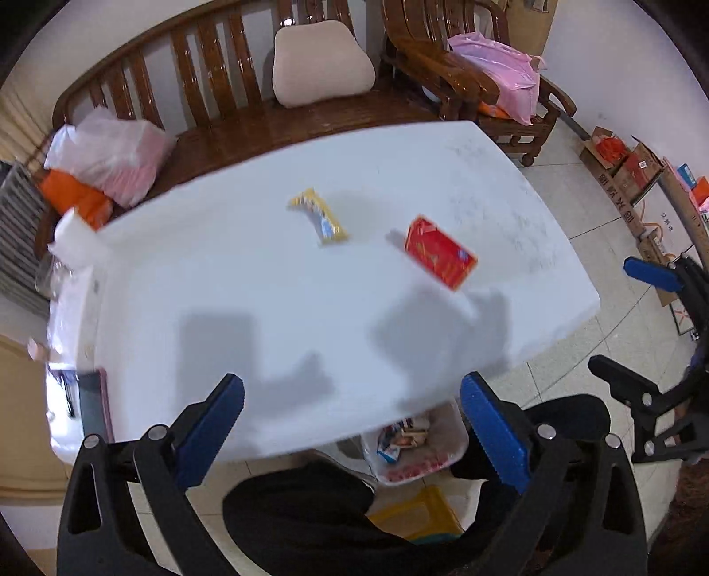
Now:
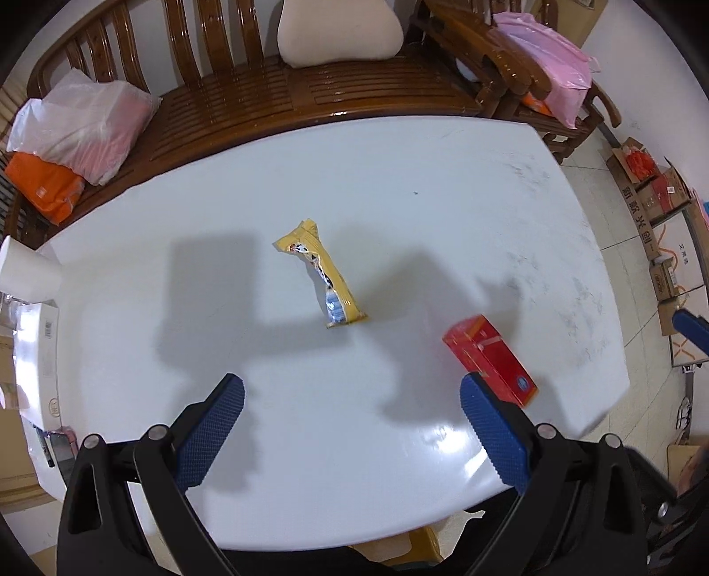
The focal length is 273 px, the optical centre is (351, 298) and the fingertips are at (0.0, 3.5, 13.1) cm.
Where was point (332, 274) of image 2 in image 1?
[325, 210]
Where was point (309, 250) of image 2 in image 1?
[310, 200]
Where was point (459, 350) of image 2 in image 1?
[413, 247]
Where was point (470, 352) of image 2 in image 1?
[418, 242]
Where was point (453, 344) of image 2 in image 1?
[410, 245]
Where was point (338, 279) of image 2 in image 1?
[329, 213]
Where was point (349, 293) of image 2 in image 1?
[336, 221]
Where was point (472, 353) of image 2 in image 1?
[419, 241]
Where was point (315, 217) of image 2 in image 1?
[313, 186]
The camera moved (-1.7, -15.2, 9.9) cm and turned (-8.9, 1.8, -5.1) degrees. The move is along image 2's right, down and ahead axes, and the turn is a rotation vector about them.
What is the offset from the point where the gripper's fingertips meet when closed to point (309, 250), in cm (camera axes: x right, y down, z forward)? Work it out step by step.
Same point in image 1: (310, 200)
Lens distortion: too large to triangulate
Depth ≈ 22.6 cm
Right of the camera = (x − centre x) × depth ÷ focal length = (309 − 351) × 22.6 ÷ 273 = -3.5 cm
Down from the camera = (y − centre y) × depth ÷ focal length = (250 − 298) × 22.6 ÷ 273 = -4.0 cm
From the fingertips = (right, down, depth) − fingertips = (-3.5, -4.0, 22.6) − (0.0, 3.5, 13.1) = (-3.5, -7.5, 9.5) cm
Between the fingers? no
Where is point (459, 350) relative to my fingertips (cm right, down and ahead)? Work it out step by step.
Same point in image 1: (413, 247)
Lens distortion: small
Without the rotation = (413, 247) rotated by (8.9, -1.8, 5.1) degrees = (413, 208)
Disparity in y = 208 − 350 = -142 px
Pixels from centre = 208 − 298 = -90 px
Depth = (focal length × move down − pixels from centre × move ahead) ÷ disparity = (273 × (-15.2) − (-90) × 9.9) ÷ (-142) = (-4149.6 − (-891)) ÷ (-142) = -3258.6 ÷ (-142) = 22.9 cm
Right of the camera ≈ 9.8 cm
Down from the camera ≈ 4.7 cm
From the fingertips = (right, down, depth) − fingertips = (9.8, 4.7, 22.9) − (0.0, 3.5, 13.1) = (9.8, 1.2, 9.8) cm
Between the fingers? no
